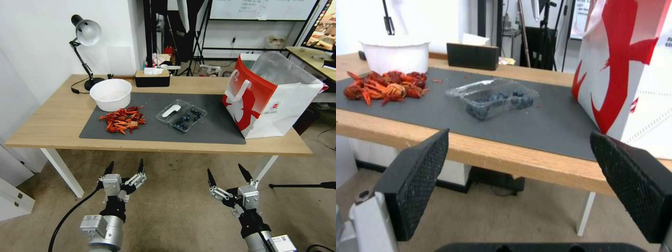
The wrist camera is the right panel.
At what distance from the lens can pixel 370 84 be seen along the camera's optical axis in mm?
481

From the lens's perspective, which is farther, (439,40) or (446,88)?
(439,40)

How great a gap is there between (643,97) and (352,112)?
600mm

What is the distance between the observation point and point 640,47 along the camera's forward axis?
278 millimetres

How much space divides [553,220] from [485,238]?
46.8 cm

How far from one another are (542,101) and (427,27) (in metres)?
0.728

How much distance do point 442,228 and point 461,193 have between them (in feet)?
0.791

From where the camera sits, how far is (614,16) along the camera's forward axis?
13.22 inches

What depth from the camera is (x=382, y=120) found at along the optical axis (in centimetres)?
37.4

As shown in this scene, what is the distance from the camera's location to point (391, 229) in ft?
0.218

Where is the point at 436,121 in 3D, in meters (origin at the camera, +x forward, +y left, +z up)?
(0.381, 0.154, 0.007)

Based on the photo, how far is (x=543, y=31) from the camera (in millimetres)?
1844

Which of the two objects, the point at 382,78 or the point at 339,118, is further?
the point at 382,78

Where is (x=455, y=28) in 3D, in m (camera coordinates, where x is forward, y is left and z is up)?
(0.881, 0.257, 0.385)

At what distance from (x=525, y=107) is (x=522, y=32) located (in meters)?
2.368

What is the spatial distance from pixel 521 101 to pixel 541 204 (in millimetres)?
949

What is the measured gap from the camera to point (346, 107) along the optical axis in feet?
1.332

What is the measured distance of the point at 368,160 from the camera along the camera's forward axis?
4.599ft

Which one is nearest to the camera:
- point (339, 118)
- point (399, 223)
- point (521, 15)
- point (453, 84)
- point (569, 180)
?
point (399, 223)

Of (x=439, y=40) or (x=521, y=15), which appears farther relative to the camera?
(x=521, y=15)

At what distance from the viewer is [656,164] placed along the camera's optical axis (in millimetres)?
80

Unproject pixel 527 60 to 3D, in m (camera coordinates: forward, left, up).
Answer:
(2.690, -0.351, 0.778)

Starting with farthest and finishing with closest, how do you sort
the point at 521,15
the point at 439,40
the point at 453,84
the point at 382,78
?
the point at 521,15, the point at 439,40, the point at 453,84, the point at 382,78
